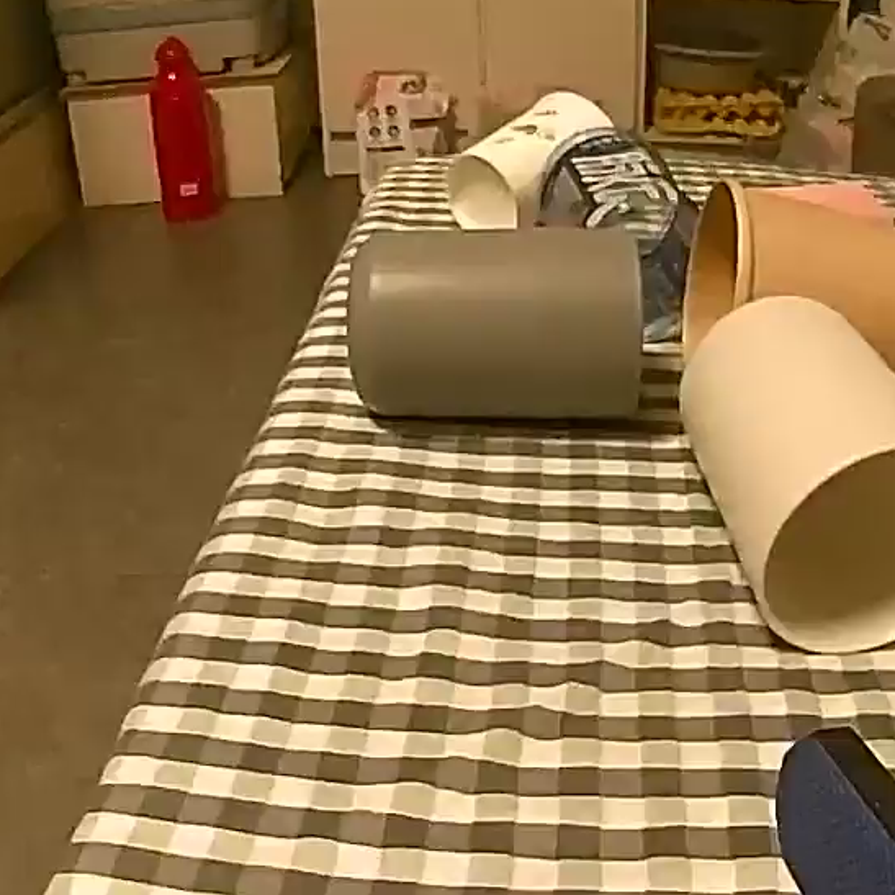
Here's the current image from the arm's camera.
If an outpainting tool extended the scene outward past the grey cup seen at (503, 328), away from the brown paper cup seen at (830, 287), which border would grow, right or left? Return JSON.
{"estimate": "left"}
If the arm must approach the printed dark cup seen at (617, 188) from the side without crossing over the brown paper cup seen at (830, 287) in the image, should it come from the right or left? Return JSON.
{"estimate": "left"}
